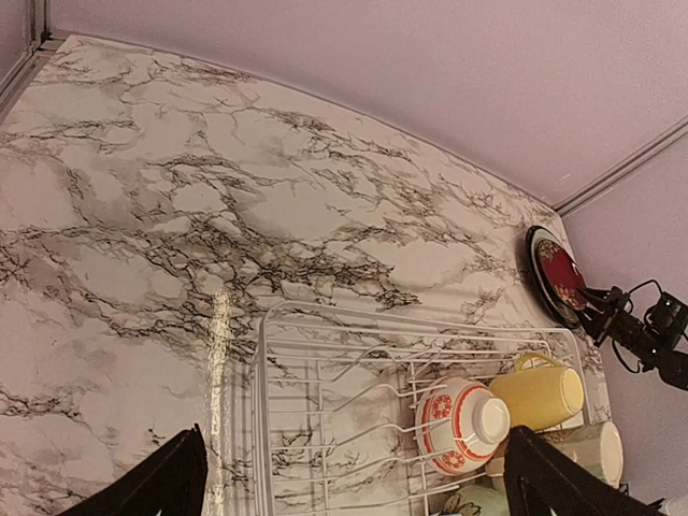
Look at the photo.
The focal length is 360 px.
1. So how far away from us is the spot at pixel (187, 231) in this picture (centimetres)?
33.5 centimetres from the camera.
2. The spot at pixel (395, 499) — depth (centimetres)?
About 31.9 centimetres from the camera.
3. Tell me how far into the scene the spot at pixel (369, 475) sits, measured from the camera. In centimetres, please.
32.0 centimetres or so.
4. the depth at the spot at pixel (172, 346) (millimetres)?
About 283 millimetres.
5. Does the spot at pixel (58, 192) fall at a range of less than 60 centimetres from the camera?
Yes
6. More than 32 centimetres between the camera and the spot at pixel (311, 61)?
Yes
